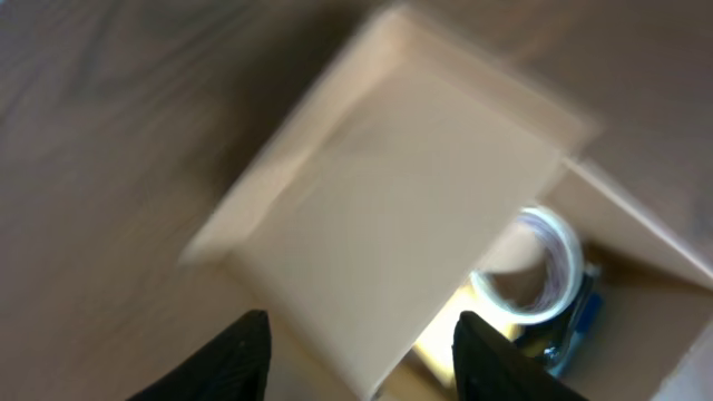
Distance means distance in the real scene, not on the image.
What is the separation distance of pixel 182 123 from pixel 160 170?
45 mm

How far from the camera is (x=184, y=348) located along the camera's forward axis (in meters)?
0.313

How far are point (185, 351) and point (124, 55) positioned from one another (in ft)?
0.862

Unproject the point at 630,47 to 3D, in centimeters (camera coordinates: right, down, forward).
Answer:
(23.4, -13.3, 30.9)

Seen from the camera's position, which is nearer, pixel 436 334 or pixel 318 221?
pixel 318 221

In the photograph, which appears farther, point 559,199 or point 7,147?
point 7,147

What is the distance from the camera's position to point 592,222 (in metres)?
0.256

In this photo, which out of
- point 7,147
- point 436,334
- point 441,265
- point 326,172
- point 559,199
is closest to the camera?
point 441,265

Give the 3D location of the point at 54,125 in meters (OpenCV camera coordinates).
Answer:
(-0.265, -0.066, 0.311)

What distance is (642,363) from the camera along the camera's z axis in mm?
227

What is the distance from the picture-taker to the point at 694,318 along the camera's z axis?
0.719 ft

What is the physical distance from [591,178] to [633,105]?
15.2 centimetres

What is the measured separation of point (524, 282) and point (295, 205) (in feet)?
0.685

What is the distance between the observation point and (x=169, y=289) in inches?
12.31

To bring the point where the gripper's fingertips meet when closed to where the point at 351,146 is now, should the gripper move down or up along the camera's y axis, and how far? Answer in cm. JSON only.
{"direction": "up", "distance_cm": 6.9}

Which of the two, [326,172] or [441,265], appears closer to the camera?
[441,265]

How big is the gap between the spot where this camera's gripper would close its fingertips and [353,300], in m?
0.121

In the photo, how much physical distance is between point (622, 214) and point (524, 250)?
9.5 centimetres

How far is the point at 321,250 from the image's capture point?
22.3cm

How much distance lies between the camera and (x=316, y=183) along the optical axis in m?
0.234

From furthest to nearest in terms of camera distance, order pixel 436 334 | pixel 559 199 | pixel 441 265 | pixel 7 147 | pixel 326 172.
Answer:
pixel 7 147
pixel 436 334
pixel 559 199
pixel 326 172
pixel 441 265

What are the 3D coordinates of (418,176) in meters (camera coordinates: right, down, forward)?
(0.036, -0.015, 0.223)

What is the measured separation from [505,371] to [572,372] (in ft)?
0.847

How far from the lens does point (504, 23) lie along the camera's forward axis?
309mm

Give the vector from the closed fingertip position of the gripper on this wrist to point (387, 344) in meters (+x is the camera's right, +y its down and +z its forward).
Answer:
(0.017, 0.049, 0.113)

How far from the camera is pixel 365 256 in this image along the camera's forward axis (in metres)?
0.218

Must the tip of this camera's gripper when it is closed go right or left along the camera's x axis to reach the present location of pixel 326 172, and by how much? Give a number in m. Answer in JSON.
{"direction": "left", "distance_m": 0.020}
